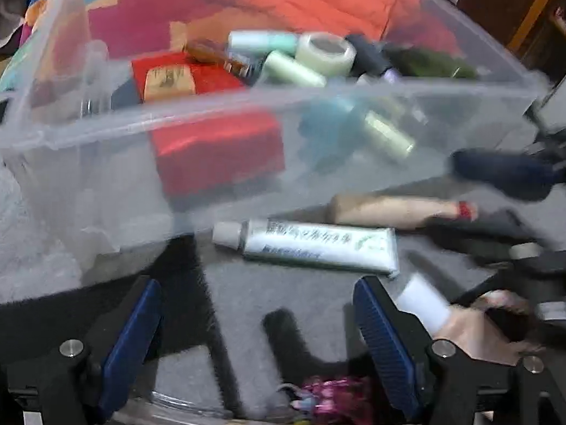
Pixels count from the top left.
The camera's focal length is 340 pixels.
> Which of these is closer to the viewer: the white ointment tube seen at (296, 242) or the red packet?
The red packet.
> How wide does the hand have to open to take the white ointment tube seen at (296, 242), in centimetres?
1.7 cm.
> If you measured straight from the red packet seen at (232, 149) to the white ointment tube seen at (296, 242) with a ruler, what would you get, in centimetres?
5.1 cm.
